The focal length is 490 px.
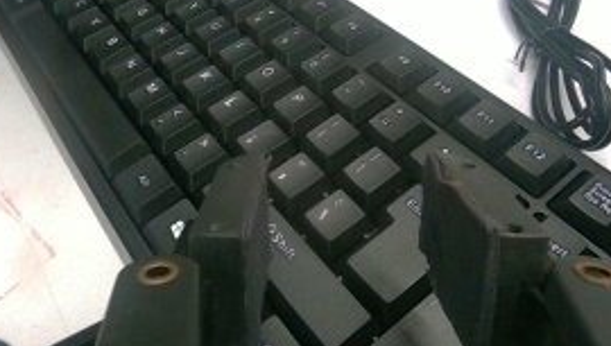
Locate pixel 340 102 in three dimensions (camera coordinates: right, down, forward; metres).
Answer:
(0.012, -0.024, 0.168)

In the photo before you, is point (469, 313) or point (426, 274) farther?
point (426, 274)

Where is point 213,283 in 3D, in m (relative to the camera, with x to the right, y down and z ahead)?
(-0.014, 0.017, 0.076)

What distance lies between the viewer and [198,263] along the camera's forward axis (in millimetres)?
75

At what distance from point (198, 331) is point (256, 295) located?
0.024 m

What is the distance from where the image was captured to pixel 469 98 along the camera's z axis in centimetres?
16.6

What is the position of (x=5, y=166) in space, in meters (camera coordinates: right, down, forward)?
(-0.119, -0.003, 0.192)

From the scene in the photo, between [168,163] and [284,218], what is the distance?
47mm

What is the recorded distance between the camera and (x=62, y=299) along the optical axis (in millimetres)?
157

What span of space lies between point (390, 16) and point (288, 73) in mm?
78

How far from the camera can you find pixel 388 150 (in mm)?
157

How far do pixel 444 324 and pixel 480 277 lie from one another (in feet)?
0.182

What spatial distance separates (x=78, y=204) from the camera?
17.9 centimetres

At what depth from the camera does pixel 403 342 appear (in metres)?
0.125

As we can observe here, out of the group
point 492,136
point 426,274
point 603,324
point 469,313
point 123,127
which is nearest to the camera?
point 603,324

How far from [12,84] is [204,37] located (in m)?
0.098

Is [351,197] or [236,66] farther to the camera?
[236,66]

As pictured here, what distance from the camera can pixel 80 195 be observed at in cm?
18.1

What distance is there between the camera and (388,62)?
0.583ft

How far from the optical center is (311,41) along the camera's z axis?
18.8 cm

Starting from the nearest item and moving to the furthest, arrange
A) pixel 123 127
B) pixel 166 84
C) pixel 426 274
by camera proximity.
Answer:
pixel 426 274, pixel 123 127, pixel 166 84

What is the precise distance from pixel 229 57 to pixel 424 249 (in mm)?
116

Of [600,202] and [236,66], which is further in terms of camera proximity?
[236,66]
